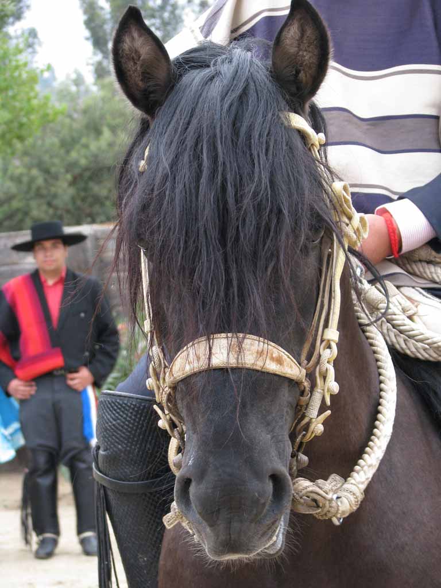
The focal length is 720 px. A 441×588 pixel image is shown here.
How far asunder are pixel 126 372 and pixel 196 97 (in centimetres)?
181

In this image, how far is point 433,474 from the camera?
80.1 inches

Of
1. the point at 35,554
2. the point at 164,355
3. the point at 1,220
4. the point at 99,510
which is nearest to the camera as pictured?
the point at 164,355

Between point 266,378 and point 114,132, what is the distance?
19.9 meters

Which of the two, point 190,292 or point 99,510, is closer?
point 190,292

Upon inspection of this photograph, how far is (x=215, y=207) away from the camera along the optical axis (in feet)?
5.18

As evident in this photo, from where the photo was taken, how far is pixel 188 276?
1.60 meters

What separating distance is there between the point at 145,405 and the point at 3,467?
24.0 feet

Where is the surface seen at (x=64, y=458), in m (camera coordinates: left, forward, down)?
(1.37, 6.31, 1.44)

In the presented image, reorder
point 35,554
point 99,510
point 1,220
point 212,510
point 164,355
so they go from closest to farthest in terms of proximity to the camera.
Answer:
point 212,510 < point 164,355 < point 99,510 < point 35,554 < point 1,220

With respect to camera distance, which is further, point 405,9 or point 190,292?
point 405,9

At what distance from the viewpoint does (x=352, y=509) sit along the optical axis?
1.81 metres

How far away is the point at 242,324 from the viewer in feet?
5.13

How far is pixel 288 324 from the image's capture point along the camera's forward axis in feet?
5.35

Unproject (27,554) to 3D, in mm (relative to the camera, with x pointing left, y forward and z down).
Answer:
(1669, 6211, 2250)

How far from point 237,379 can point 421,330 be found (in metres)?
0.82

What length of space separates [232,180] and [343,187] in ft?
1.22

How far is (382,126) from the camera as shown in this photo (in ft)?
8.60

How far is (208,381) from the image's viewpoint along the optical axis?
1.54m

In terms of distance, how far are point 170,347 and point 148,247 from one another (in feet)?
0.80

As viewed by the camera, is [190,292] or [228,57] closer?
[190,292]

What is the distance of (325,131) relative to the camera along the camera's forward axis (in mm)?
2043

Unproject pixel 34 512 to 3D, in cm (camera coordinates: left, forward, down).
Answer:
(162, 624, 190)
